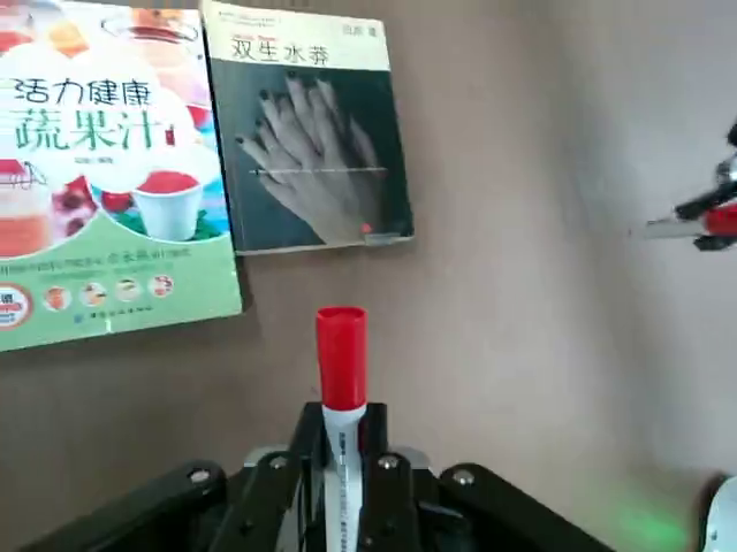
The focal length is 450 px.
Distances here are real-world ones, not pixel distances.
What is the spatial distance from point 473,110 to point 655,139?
0.983 feet

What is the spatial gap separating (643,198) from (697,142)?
16.1 cm

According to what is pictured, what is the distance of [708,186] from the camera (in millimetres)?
631

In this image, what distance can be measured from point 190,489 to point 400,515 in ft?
0.159

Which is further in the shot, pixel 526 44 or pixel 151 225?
pixel 526 44

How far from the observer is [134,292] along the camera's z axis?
0.311 m

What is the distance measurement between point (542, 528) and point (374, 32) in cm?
43.9

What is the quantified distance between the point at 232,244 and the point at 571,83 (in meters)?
0.455

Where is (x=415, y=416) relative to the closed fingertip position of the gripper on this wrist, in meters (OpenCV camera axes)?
(0.049, 0.071, 0.248)

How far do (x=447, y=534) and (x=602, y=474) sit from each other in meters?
0.480

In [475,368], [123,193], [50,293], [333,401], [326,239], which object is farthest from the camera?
[475,368]

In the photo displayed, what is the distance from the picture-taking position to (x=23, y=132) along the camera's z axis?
0.300 meters

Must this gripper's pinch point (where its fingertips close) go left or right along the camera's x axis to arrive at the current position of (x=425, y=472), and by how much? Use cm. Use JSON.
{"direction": "right", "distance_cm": 2.2}

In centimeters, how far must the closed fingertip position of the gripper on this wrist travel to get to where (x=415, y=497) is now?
6.3

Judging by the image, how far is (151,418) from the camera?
0.320 m

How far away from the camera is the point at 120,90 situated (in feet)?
1.067

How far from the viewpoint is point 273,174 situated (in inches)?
14.38

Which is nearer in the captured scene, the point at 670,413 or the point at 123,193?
the point at 123,193

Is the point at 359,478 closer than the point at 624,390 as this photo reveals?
Yes

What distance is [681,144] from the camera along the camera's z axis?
616 millimetres

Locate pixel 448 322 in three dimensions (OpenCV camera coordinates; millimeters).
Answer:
(75, 39, 429)

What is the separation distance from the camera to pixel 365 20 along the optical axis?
0.417 metres

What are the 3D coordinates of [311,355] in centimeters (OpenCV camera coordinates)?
(-4.9, 6.1, 37.2)

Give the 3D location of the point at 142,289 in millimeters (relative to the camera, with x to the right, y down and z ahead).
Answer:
(-161, 5, 313)

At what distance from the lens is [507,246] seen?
0.469m

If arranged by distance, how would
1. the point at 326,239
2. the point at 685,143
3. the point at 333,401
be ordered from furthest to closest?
the point at 685,143 → the point at 326,239 → the point at 333,401

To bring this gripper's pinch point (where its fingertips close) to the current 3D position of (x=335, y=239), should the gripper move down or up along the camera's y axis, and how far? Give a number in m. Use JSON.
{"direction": "up", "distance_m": 0.087}
